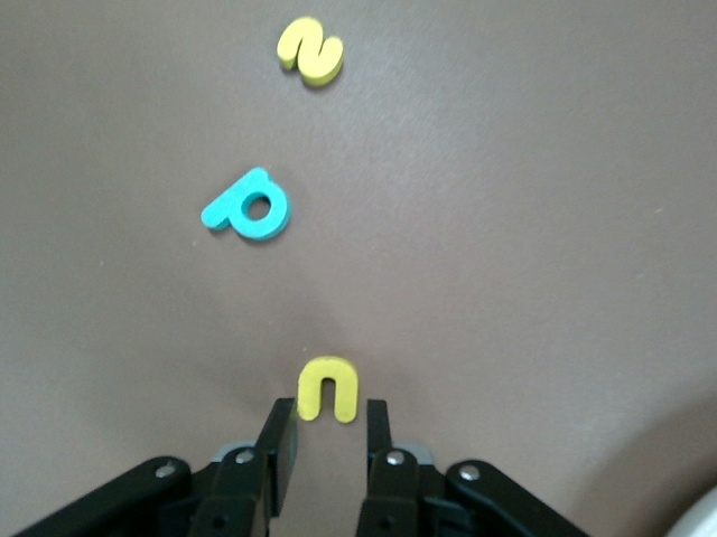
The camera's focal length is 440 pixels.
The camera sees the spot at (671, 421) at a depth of 0.173 m.
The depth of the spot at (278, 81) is 0.178 m.
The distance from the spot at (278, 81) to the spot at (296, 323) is 0.100 m.
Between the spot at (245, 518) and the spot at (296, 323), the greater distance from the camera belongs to the spot at (296, 323).
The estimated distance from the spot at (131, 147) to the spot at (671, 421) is 0.247 m.
